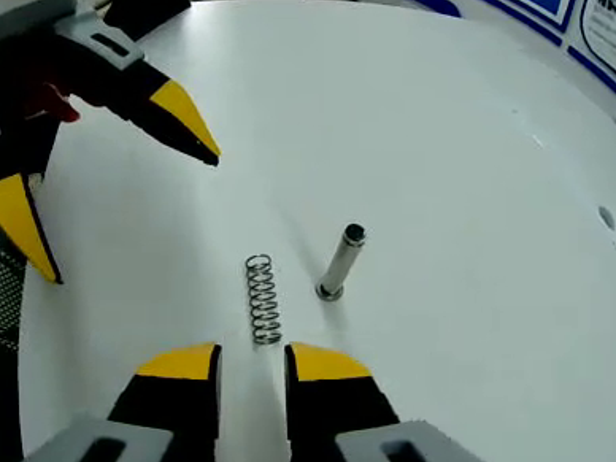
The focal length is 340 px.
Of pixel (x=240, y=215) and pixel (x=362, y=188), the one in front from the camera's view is pixel (x=240, y=215).
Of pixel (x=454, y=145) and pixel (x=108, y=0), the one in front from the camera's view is pixel (x=454, y=145).
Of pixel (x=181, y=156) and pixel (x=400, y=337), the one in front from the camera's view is pixel (x=400, y=337).
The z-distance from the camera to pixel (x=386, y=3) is 111.0 in.
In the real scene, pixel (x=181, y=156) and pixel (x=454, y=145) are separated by 10.6 in, point to point.
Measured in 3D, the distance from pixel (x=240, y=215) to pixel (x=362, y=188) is 3.9 in.
